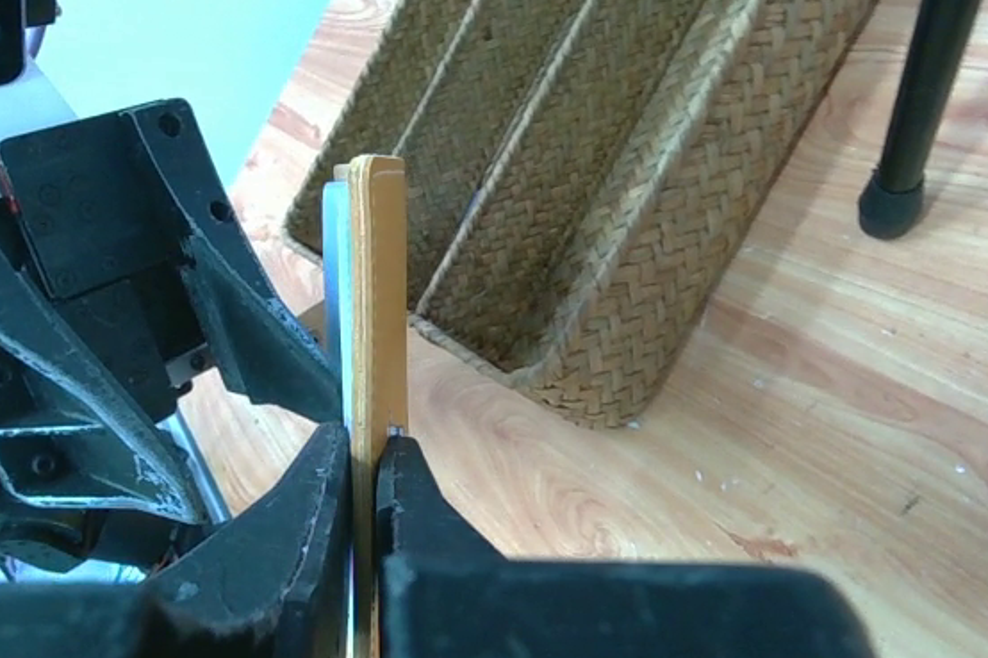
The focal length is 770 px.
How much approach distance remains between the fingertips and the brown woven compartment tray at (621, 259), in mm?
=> 118
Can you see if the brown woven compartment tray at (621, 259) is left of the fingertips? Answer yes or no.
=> no
